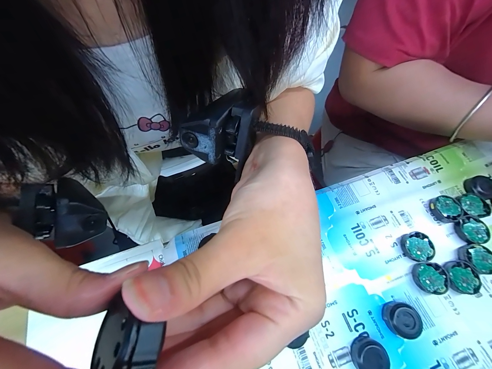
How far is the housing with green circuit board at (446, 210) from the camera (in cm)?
24.5
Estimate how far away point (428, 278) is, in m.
0.21
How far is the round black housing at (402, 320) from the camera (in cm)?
19.9
